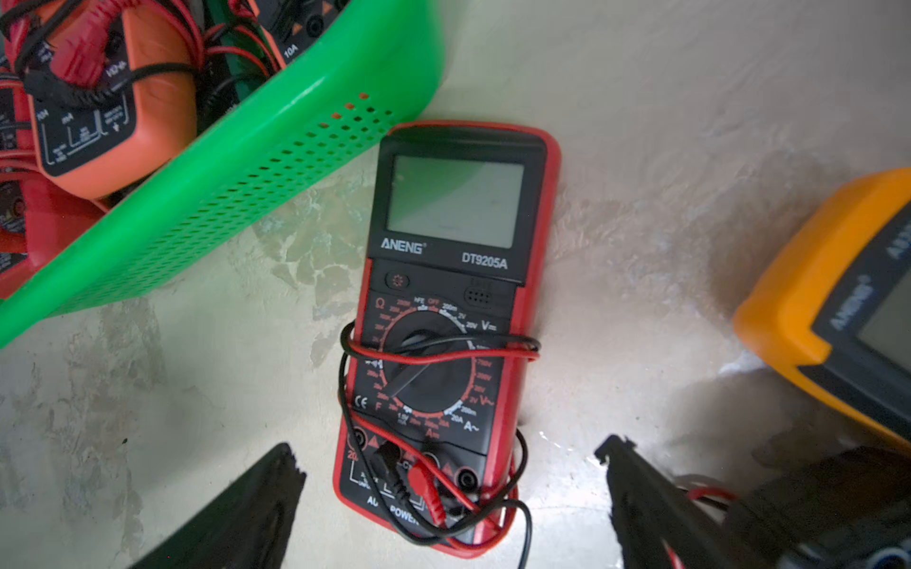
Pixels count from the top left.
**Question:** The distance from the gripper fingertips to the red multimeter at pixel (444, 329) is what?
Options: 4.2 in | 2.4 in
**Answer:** 2.4 in

